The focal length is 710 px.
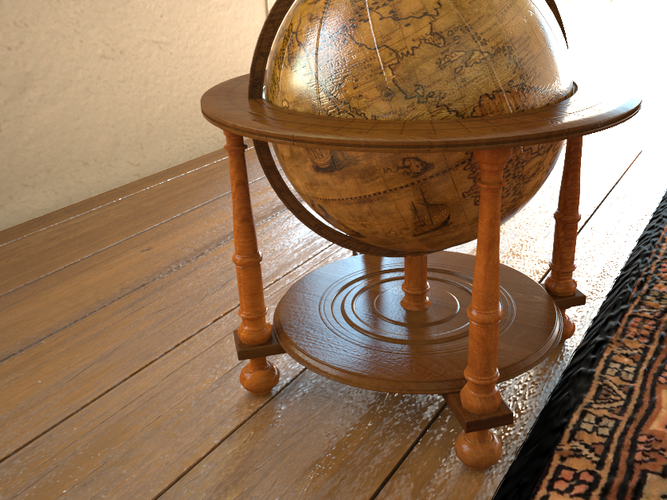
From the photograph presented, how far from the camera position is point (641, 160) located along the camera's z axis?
4628 mm

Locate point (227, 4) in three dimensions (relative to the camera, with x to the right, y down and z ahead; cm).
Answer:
(-76, -176, 511)

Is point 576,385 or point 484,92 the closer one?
point 484,92

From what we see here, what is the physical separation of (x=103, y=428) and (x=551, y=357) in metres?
1.54

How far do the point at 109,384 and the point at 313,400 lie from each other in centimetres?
73

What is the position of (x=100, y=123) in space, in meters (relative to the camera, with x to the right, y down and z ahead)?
(-1.41, -0.77, 4.35)

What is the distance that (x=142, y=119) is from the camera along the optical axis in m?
4.63

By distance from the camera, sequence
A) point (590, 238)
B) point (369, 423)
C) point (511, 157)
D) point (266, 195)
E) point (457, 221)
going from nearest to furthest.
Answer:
point (511, 157) < point (457, 221) < point (369, 423) < point (590, 238) < point (266, 195)

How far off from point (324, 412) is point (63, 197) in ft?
8.65

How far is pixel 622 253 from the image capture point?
329cm

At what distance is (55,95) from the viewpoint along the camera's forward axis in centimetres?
406

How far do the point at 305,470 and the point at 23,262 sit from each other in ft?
7.02

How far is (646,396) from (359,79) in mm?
1380

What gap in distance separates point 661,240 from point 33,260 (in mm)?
3054

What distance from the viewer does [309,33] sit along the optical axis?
1.83 m

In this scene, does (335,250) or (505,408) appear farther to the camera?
(335,250)

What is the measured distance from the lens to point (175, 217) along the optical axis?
3994mm

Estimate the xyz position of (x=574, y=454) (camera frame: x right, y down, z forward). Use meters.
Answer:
(0.69, 0.58, 1.98)

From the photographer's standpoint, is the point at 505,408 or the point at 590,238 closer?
the point at 505,408

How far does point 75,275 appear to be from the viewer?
3.33m

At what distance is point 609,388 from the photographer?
7.42 ft

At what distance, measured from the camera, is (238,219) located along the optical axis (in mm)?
2135

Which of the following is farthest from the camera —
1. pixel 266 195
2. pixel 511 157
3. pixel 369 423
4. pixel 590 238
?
pixel 266 195
